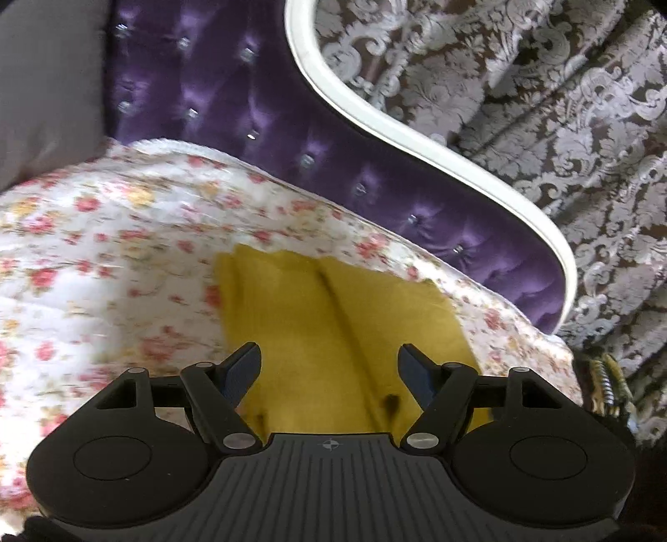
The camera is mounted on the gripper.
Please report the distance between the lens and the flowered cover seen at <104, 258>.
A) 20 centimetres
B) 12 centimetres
A)
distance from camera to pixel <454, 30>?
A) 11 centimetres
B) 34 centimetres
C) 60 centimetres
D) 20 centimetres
B)
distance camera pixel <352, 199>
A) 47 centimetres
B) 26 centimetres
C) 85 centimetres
A)
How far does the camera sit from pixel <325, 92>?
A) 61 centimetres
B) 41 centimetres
B)
